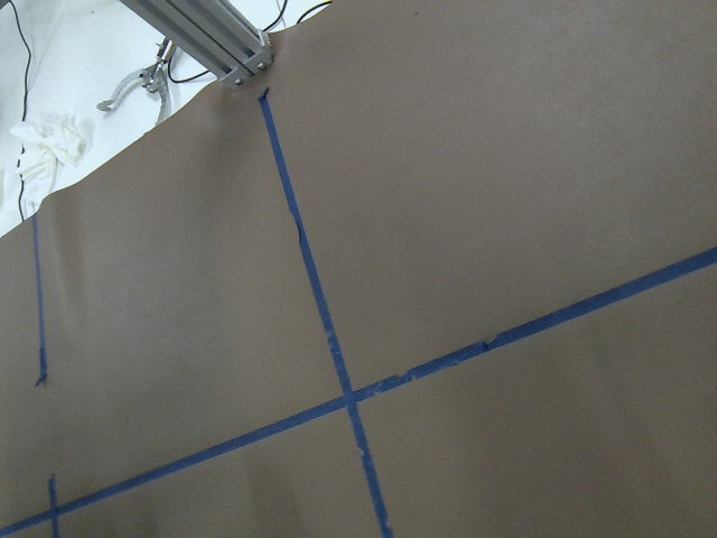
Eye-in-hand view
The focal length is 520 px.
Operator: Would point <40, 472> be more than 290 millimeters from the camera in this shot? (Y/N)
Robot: Y.
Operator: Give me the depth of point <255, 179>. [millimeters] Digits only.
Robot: 557
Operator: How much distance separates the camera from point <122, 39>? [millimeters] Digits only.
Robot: 906
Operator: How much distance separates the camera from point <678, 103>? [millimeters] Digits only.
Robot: 382
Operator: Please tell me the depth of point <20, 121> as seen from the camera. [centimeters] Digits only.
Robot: 100.3
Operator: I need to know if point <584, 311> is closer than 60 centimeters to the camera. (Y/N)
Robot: Y.
